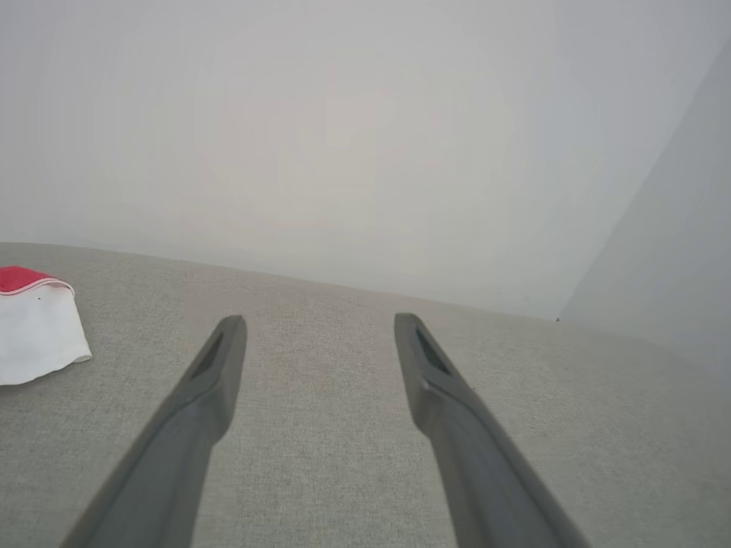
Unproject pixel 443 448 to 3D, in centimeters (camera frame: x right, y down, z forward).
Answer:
(1.4, 3.3, 7.3)

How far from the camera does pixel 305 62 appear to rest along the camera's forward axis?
19.51 inches

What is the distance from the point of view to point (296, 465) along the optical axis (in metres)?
0.24

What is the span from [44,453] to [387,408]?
22.7 centimetres

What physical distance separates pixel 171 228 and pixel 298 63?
312 mm

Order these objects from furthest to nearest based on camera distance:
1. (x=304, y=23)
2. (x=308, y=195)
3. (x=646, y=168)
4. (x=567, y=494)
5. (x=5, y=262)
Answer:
1. (x=646, y=168)
2. (x=308, y=195)
3. (x=304, y=23)
4. (x=5, y=262)
5. (x=567, y=494)

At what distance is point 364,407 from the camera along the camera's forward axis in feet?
0.96

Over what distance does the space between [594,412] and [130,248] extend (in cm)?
63.7

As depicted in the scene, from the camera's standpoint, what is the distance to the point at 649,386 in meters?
0.44

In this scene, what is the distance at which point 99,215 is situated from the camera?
528 millimetres

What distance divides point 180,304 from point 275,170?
284 mm

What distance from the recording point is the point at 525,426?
1.059 ft

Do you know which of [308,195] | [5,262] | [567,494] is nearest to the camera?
[567,494]

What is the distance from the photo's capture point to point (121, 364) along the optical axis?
0.880 ft

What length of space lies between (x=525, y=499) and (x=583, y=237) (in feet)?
2.64

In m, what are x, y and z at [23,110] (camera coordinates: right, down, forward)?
(-0.459, -0.221, 0.441)

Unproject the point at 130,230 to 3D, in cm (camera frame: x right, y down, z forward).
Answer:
(-36.7, -6.8, 54.8)

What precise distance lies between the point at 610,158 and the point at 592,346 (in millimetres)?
378

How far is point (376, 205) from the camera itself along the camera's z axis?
24.59 inches

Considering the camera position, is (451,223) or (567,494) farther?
(451,223)

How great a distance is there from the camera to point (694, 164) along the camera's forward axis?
73.4 cm

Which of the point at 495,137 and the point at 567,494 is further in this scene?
the point at 495,137

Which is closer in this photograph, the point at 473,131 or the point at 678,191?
the point at 473,131
